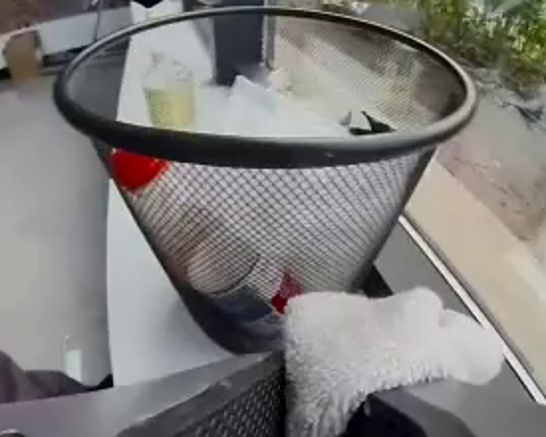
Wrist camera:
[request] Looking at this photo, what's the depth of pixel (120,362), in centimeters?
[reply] Looks like 28.0 cm.
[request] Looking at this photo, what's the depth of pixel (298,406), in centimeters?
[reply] Looks like 9.1 cm.
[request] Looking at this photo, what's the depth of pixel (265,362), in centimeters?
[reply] Looks like 9.8 cm.
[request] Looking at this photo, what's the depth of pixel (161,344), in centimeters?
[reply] Looks like 29.7 cm.
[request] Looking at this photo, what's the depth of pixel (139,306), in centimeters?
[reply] Looks like 32.2 cm.
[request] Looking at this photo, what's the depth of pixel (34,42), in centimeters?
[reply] Looks like 154.7 cm.
